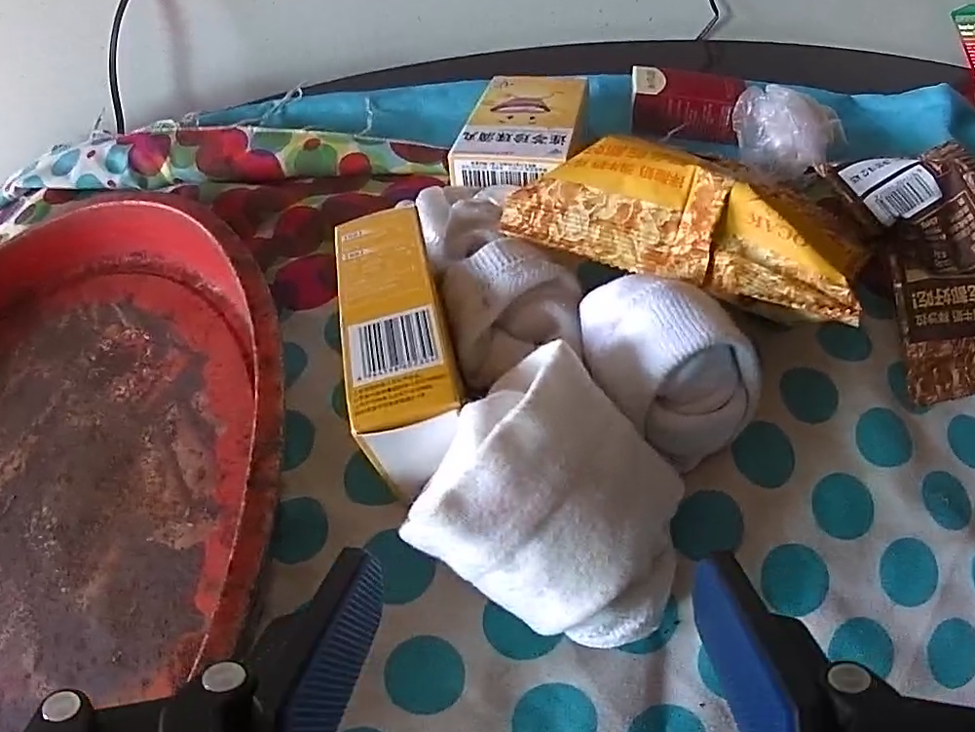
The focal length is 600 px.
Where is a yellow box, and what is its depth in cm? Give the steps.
Pixel: (401, 371)
Endpoints: (344, 366), (450, 342)
Size in pixels = √((450 - 344)² + (366 - 342)²) = 109 px
Real size ≈ 3.1 cm
Distance from the camera = focal length · real size / size in pixels = 600 · 3.1 / 109 = 17.1 cm
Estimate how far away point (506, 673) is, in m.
0.162
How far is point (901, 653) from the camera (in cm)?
15.4
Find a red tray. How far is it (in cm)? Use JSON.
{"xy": [56, 508], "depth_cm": 19.1}
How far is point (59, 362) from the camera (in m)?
0.233
